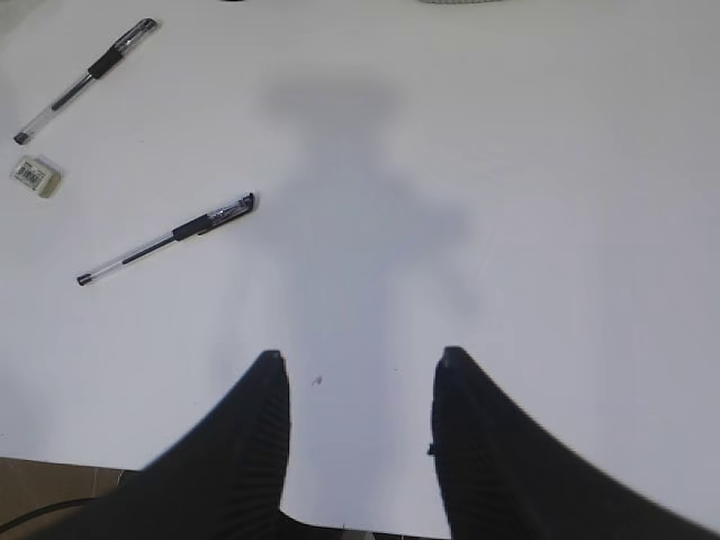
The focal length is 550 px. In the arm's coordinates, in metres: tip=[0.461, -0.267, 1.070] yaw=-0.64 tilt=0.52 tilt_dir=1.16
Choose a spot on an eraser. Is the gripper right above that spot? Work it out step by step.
Eraser: at (35, 176)
Spot straight below the gripper: (401, 314)
Gap right in the image ≈ -0.291 m
Gap up in the image ≈ 0.111 m
Image right, in the arm's axes = (cos(yaw), sin(yaw)) = (cos(-0.64), sin(-0.64)) = (0.802, -0.597)
Image up, in the arm's axes = (-sin(yaw), cos(yaw)) = (0.597, 0.802)
Move = gap right · image right + gap up · image up = -0.291 · (0.802, -0.597) + 0.111 · (0.597, 0.802) = (-0.167, 0.263) m
New position = tip + move = (0.461, -0.267) + (-0.167, 0.263) = (0.294, -0.004) m
Length of the move = √((-0.167)² + 0.263²) = 0.312 m
Lined up (within 0.02 m)? 0.312 ≥ 0.02, so no
